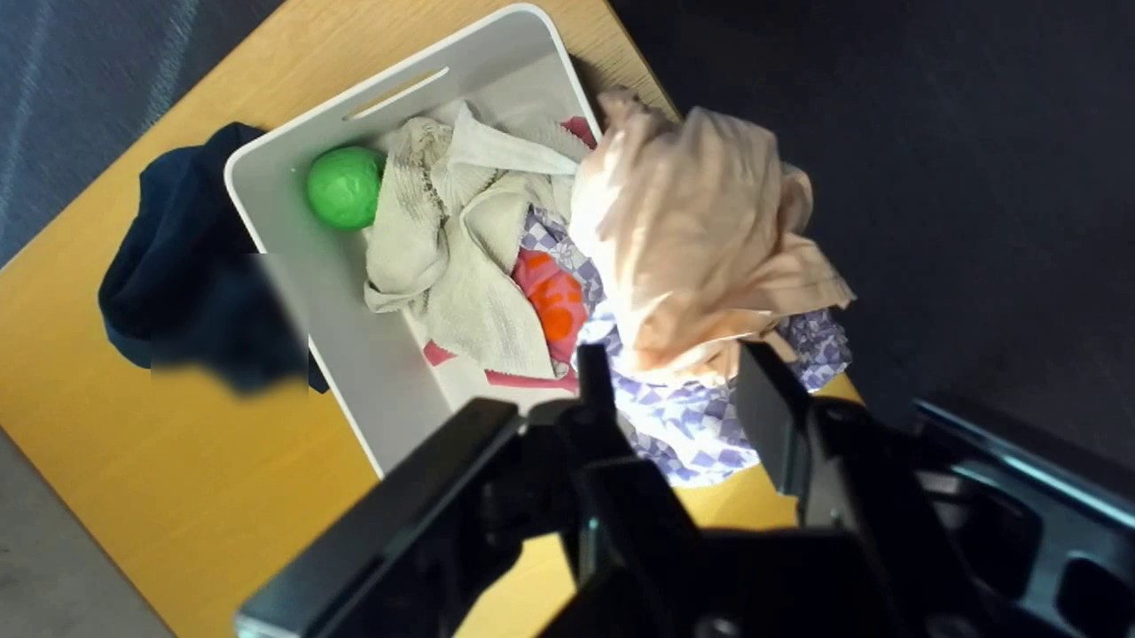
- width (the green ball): 66 millimetres
